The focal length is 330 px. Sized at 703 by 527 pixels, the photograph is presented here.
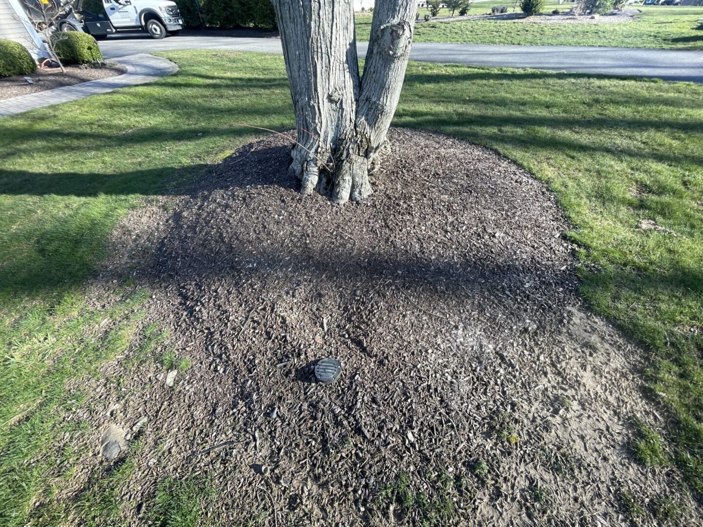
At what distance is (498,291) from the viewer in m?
2.60

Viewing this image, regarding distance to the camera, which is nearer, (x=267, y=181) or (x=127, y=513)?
(x=127, y=513)

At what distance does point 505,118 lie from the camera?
5.82 metres

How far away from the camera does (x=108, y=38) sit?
602 inches

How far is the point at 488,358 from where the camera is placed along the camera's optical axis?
223 cm

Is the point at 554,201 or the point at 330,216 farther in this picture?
the point at 554,201

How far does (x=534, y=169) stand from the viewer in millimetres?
4277

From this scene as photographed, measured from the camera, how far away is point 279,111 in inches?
257

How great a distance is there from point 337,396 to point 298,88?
8.44ft

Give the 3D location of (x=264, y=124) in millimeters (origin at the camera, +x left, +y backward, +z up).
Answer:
(1592, -5965, 2547)

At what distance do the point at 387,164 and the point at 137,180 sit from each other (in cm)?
345

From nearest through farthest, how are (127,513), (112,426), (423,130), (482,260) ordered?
(127,513), (112,426), (482,260), (423,130)

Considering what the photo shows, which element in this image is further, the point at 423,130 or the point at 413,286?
the point at 423,130

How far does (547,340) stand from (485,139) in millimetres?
3733

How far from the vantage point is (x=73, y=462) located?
1854mm

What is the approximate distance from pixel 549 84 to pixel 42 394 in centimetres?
973

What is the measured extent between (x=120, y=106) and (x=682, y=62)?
557 inches

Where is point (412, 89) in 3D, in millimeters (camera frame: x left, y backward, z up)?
(-1385, -7438, 3966)

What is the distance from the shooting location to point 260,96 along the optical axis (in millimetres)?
7348

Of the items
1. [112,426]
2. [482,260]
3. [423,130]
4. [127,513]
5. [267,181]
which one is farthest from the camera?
[423,130]

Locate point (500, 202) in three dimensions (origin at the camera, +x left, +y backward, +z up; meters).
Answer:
(-1.58, -3.45, 0.64)

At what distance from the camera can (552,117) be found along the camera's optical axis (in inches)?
230

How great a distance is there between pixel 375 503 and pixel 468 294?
5.11 feet
